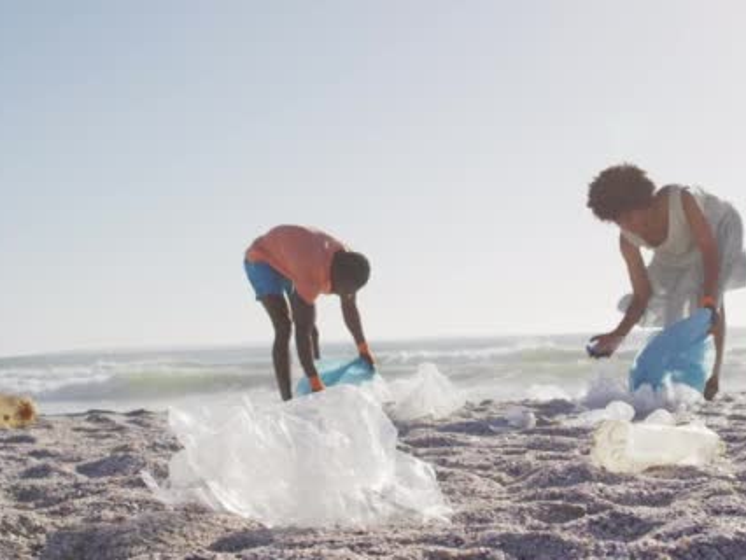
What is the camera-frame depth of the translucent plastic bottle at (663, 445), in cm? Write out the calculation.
Opposite edges: (589, 455), (722, 442)
True span parallel to the image plane ~ 37.8 cm
Apparent span = sqrt((722 - 589)**2 + (455 - 442)**2) = 134 px
Focal length ~ 820 px
Distance = focal length * true span / apparent span = 820 * 37.8 / 134 = 231.3 cm
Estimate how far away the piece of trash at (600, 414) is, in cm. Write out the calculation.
Opposite edges: (565, 423), (635, 411)
True span parallel to the image plane ~ 28.1 cm
Apparent span = sqrt((635 - 565)**2 + (423 - 411)**2) = 71 px
Distance = focal length * true span / apparent span = 820 * 28.1 / 71 = 324.5 cm
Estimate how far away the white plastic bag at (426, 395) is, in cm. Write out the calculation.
Opposite edges: (390, 394), (465, 394)
True span parallel to the image plane ~ 35.9 cm
Apparent span = 465 - 390 = 75 px
Distance = focal length * true span / apparent span = 820 * 35.9 / 75 = 392.5 cm
